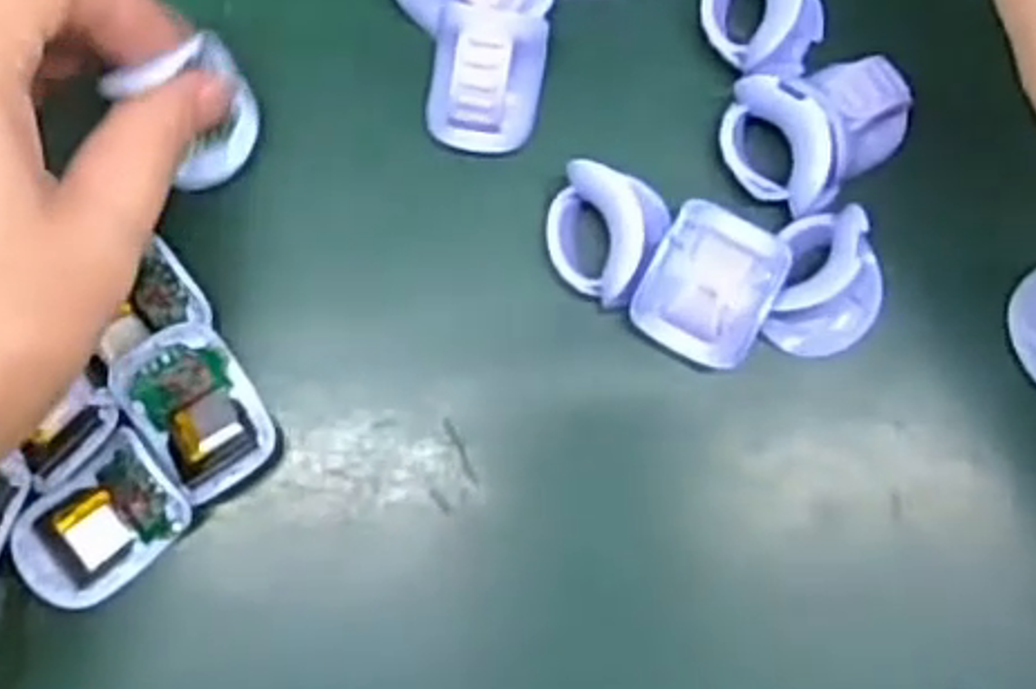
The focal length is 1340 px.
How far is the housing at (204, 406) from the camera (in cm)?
34.5
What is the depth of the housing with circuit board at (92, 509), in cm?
33.8
